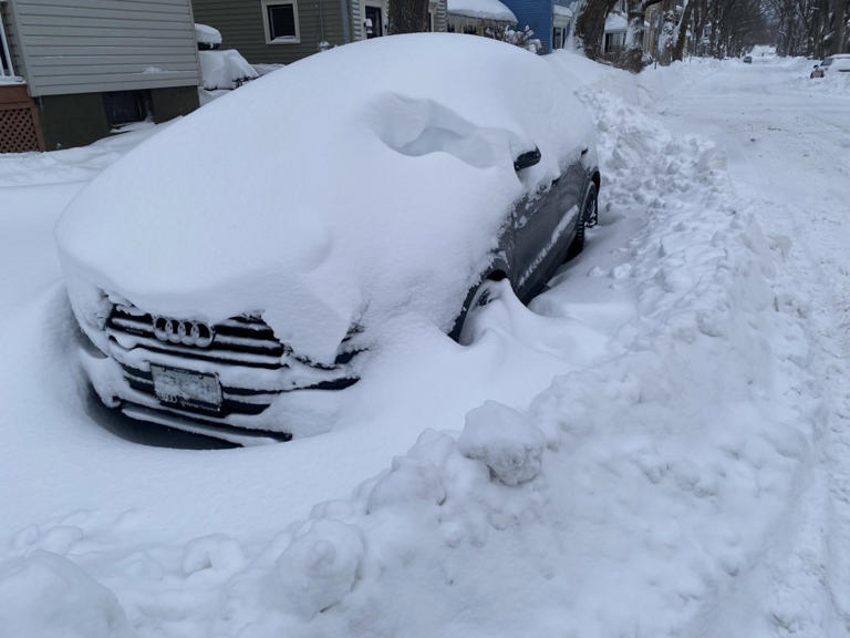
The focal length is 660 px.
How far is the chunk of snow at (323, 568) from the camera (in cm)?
179.7
